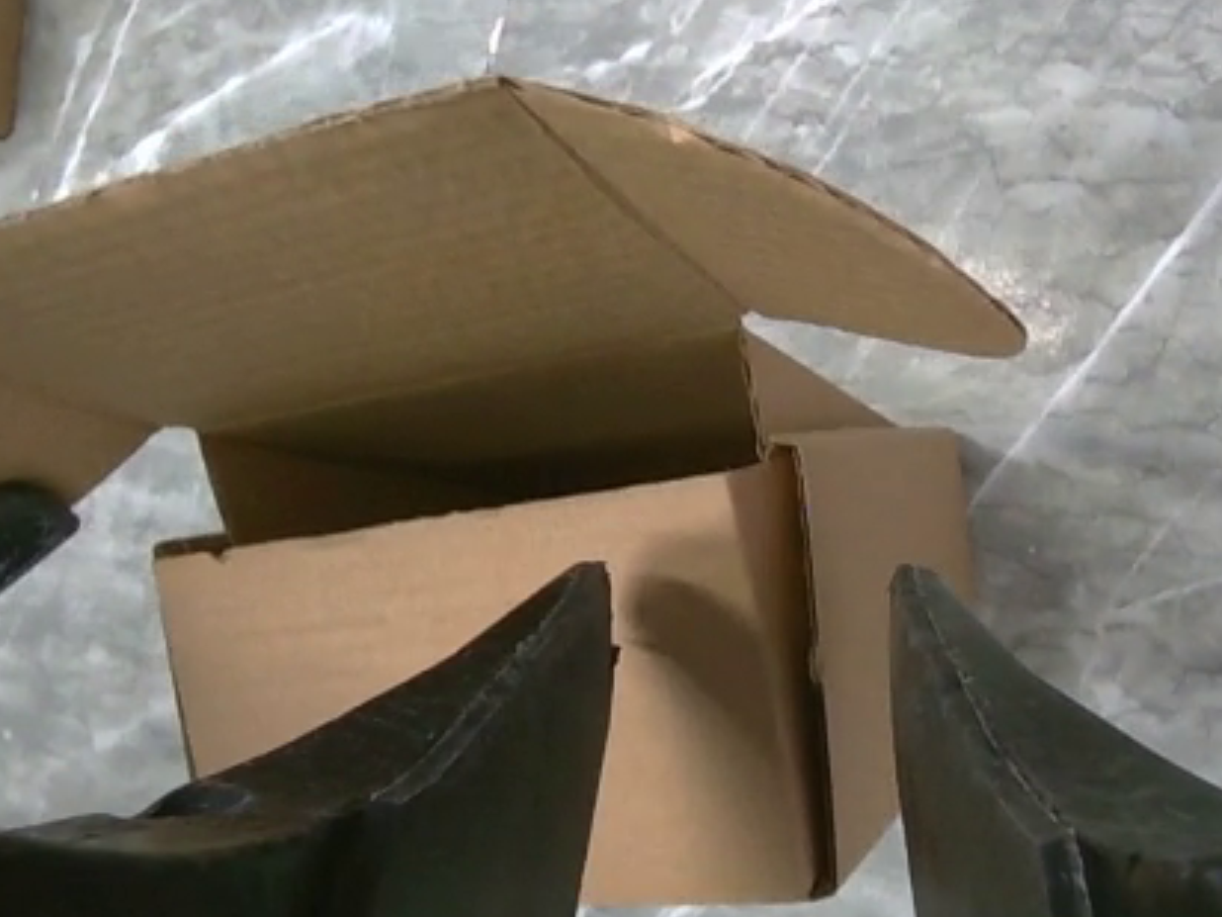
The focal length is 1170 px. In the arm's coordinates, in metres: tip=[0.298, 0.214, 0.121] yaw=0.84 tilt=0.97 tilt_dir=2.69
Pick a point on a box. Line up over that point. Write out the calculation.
Box: at (440, 321)
Going straight down, the gripper lands at: (752, 594)
Offset right in the image ≈ -0.039 m
Offset up in the image ≈ 0.036 m
Image right, in the arm's axes = (cos(yaw), sin(yaw)) = (cos(0.84), sin(0.84)) = (0.667, 0.745)
Image up, in the arm's axes = (-sin(yaw), cos(yaw)) = (-0.745, 0.667)
Move = offset right × image right + offset up × image up = -0.039 × (0.667, 0.745) + 0.036 × (-0.745, 0.667) = (-0.053, -0.005) m
New position = tip + move = (0.298, 0.214) + (-0.053, -0.005) = (0.245, 0.209) m
Length of the move = √((-0.053)² + (-0.005)²) = 0.053 m
Lined up already (within 0.02 m)? 0.053 ≥ 0.02, so no
